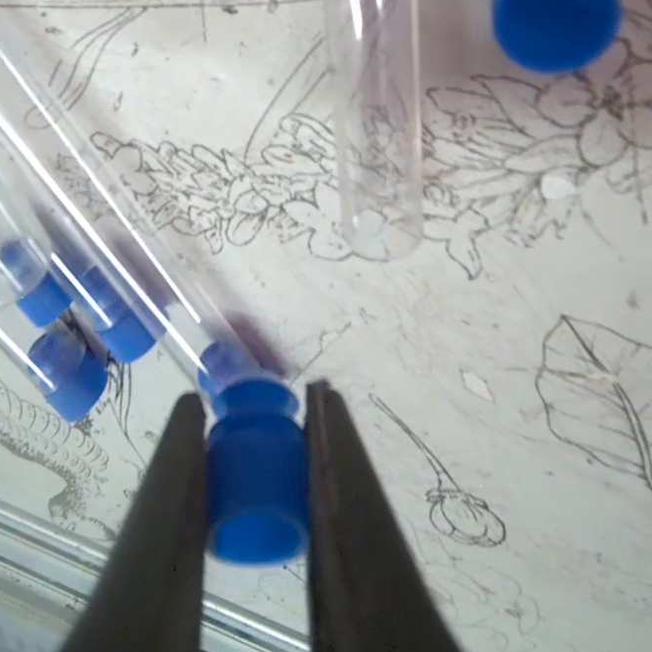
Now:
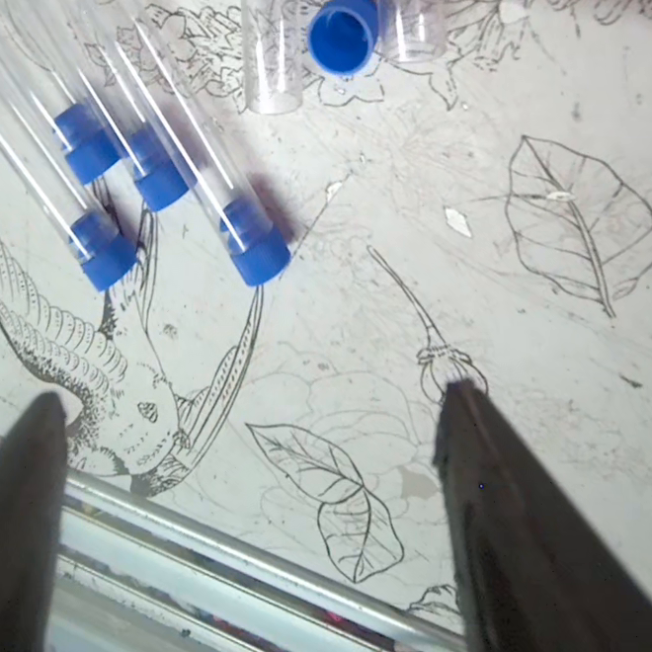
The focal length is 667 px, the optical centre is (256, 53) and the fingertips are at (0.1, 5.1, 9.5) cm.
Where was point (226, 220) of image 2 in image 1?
[201, 365]
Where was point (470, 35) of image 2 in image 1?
[501, 206]
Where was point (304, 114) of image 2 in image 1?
[292, 263]
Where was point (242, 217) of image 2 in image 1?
[222, 363]
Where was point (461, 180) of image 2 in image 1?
[483, 348]
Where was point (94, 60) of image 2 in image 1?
[35, 185]
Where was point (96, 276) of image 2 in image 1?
[58, 403]
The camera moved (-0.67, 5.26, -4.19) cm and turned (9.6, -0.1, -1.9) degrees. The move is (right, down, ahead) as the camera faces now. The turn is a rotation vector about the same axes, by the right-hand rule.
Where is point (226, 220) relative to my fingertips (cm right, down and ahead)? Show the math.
In image 1: (201, 365)
Lens distortion: small
With the camera's turn undone = (201, 365) rotated by (-9.6, 0.1, 1.9) degrees = (183, 512)
Parallax in y = 512 - 220 = 292 px
Pixels from centre = 512 - 53 = 459 px
Depth = (focal length * move down - pixels from centre * move ahead) / parallax = (667 * 5.26 - 459 * (-4.19)) / 292 = (3508.42 - (-1923.21)) / 292 = 5431.63 / 292 = 18.6 cm
Right of the camera: about -0.8 cm
Down from the camera: about 4.3 cm
Offset = (right, down, depth) - fingertips = (-0.8, 4.3, 18.6) - (0.1, 5.1, 9.5) = (-0.9, -0.8, 9.1) cm
Would the fingertips close on that exact spot? no
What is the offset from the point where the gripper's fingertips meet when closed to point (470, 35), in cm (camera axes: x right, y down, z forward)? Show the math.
In image 1: (501, 206)
Lens distortion: small
With the camera's turn undone = (501, 206) rotated by (-9.6, 0.1, 1.9) degrees = (509, 338)
Parallax in y = 338 - 35 = 303 px
Pixels from centre = 338 - 53 = 285 px
Depth = (focal length * move down - pixels from centre * move ahead) / parallax = (667 * 5.26 - 285 * (-4.19)) / 303 = (3508.42 - (-1194.15)) / 303 = 4702.57 / 303 = 15.5 cm
Right of the camera = (x - centre x) * depth / focal length = (470 - 256) * 15.5 / 667 = 5.0 cm
Down from the camera = (y - centre y) * depth / focal length = (35 - 53) * 15.5 / 667 = -0.4 cm
Offset = (right, down, depth) - fingertips = (5.0, -0.4, 15.5) - (0.1, 5.1, 9.5) = (4.9, -5.5, 6.0) cm
Would the fingertips close on that exact spot? no
